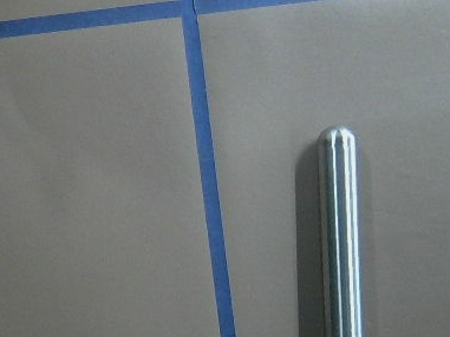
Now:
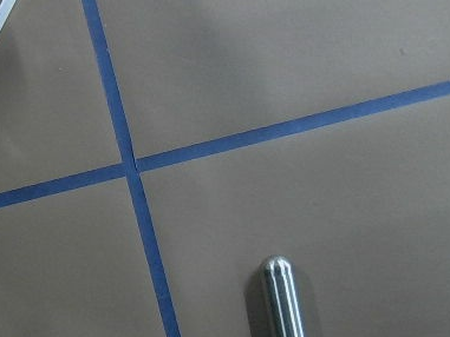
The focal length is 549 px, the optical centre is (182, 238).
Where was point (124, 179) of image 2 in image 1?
[179, 20]
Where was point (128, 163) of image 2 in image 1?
[185, 1]
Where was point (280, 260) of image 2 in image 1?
[343, 131]
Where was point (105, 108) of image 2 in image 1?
out of view
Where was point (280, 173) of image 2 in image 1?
[354, 37]
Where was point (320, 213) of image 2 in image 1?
[391, 88]
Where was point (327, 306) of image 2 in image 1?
[382, 192]
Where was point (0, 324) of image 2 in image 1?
[22, 167]
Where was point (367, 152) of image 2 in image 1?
out of view
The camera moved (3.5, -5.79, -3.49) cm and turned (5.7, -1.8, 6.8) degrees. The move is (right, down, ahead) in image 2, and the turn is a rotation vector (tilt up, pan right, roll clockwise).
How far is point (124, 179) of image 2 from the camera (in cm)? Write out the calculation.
Match in image 1: (179, 20)
Lens distortion: small
With the camera's turn undone = (179, 20) rotated by (-5.7, 1.8, -6.8) degrees = (174, 82)
Shift in y = 82 - 179 = -97 px
Pixels from centre = 82 - 238 = -156 px
Depth = (focal length * move down - pixels from centre * move ahead) / shift = (549 * (-5.79) - (-156) * (-3.49)) / (-97) = (-3178.71 - 544.44) / (-97) = -3723.15 / (-97) = 38.4 cm
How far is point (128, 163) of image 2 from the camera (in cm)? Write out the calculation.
Match in image 1: (185, 1)
Lens distortion: small
With the camera's turn undone = (185, 1) rotated by (-5.7, 1.8, -6.8) degrees = (178, 63)
Shift in y = 63 - 163 = -100 px
Pixels from centre = 63 - 238 = -175 px
Depth = (focal length * move down - pixels from centre * move ahead) / shift = (549 * (-5.79) - (-175) * (-3.49)) / (-100) = (-3178.71 - 610.75) / (-100) = -3789.46 / (-100) = 37.9 cm
